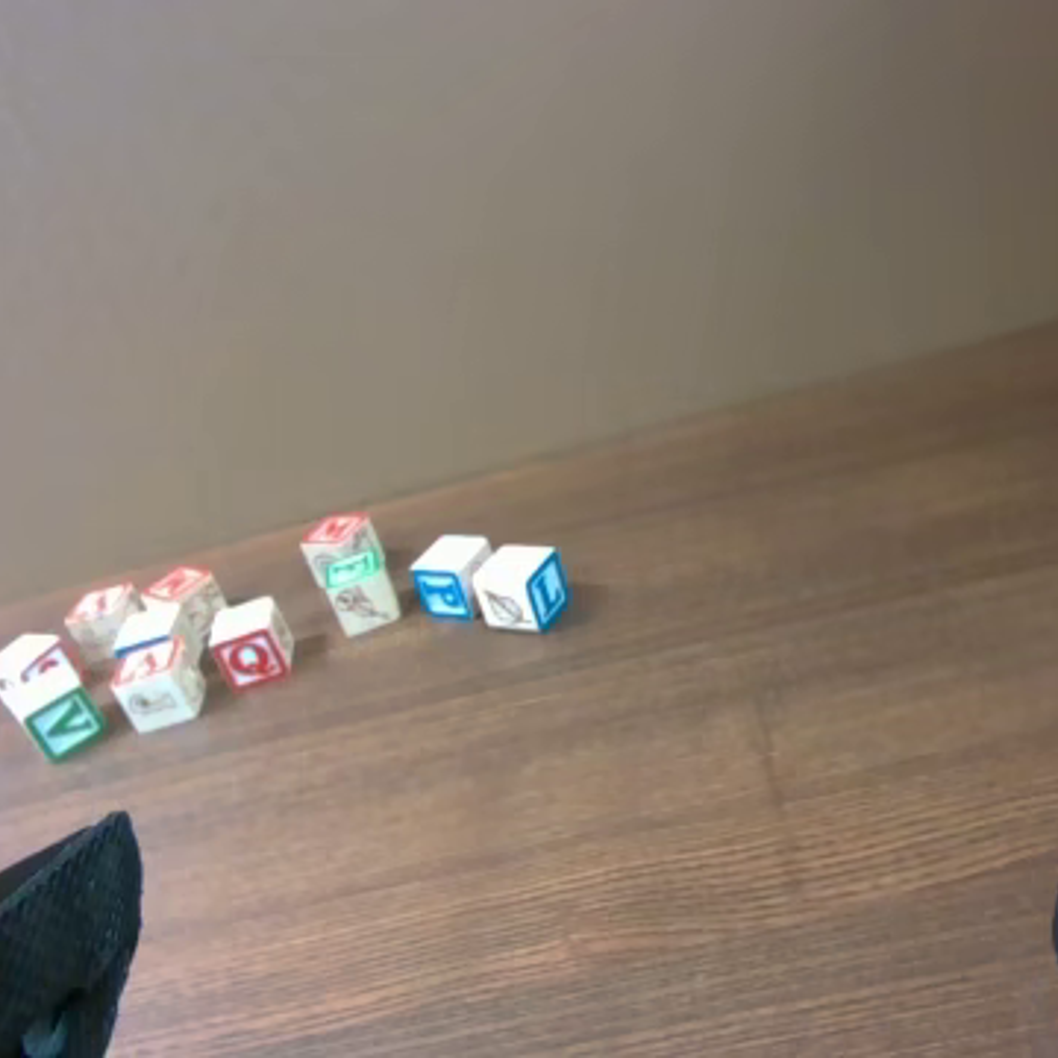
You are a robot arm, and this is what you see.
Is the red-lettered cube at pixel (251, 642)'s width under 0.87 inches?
No.
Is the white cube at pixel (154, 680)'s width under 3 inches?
Yes.
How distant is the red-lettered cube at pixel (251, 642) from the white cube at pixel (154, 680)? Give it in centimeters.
They're about 4.6 centimeters apart.
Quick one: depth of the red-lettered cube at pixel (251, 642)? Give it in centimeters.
About 46.1 centimeters from the camera.
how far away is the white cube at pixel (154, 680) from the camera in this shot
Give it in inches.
Maybe 17.6 inches.
